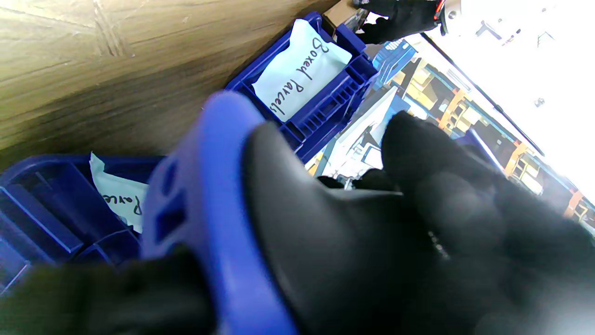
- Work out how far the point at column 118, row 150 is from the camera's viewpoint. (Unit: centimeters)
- 31.0 cm.
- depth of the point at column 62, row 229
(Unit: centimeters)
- 18.7 cm.
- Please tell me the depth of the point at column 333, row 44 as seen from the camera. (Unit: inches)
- 14.6 in.
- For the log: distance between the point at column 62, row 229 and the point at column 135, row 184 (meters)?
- 0.110 m.
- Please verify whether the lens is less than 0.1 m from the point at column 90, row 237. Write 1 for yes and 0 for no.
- 0
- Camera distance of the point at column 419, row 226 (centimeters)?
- 6.2 cm.
